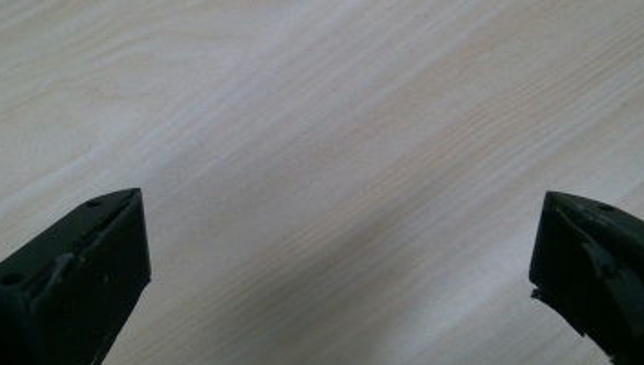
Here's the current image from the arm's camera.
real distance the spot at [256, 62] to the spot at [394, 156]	6.3 centimetres
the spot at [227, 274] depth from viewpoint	13.5 centimetres
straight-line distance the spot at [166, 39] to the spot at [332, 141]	7.6 centimetres
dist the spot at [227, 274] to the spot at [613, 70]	16.6 centimetres
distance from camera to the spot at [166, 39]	15.0 centimetres
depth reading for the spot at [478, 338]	13.6 centimetres
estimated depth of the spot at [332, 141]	14.6 centimetres
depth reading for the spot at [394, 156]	14.6 centimetres
